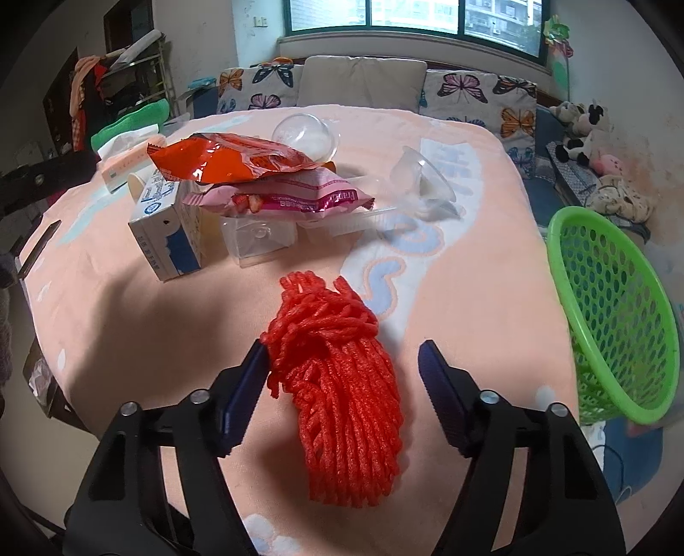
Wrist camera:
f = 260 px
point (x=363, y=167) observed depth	0.297 m
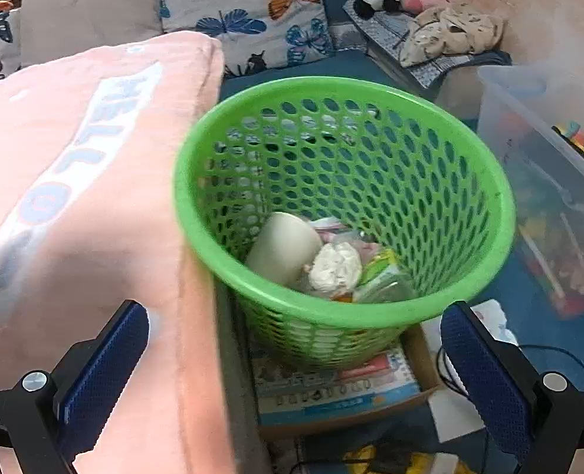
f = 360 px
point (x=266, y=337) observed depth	0.354 m
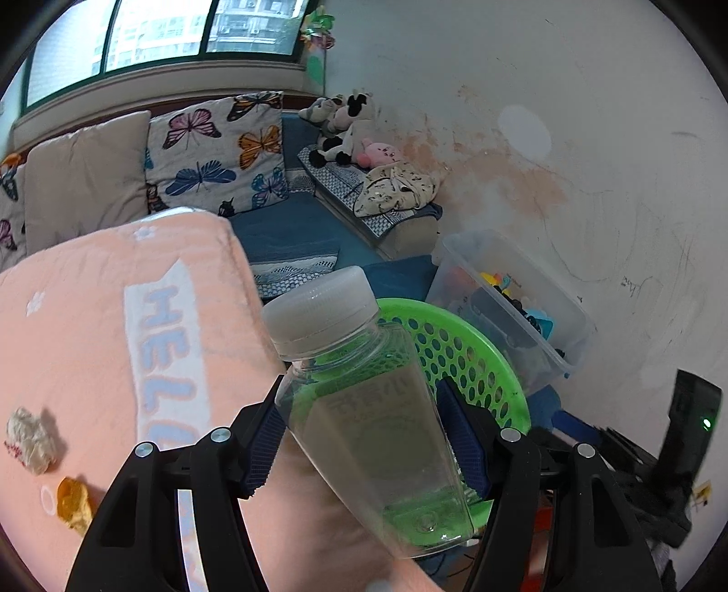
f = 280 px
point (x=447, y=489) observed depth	0.094 m
